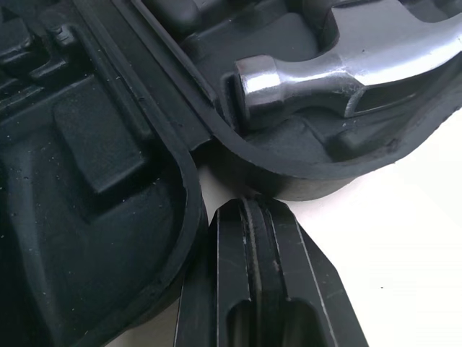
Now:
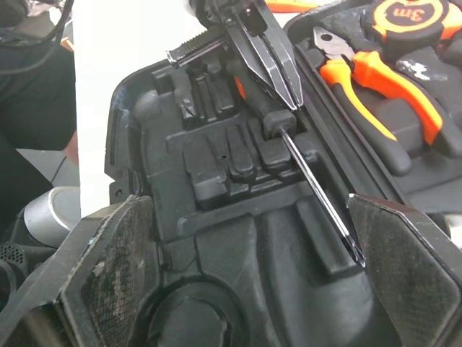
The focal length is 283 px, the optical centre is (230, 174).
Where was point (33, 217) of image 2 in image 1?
out of view
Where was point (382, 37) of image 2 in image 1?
out of view
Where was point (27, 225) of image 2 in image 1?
out of view
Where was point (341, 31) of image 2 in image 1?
out of view
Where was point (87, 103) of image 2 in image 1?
out of view
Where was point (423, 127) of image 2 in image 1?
out of view
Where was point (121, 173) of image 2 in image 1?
out of view
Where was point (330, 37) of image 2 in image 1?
out of view
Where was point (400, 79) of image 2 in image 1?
out of view
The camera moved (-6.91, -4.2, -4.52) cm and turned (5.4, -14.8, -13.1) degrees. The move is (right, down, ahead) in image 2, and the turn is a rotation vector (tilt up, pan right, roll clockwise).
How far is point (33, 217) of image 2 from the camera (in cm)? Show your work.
In image 1: out of view, so can't triangulate
Depth by eye: about 35.6 cm
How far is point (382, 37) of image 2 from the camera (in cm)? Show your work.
In image 1: out of view, so can't triangulate
Depth by eye: about 21.4 cm
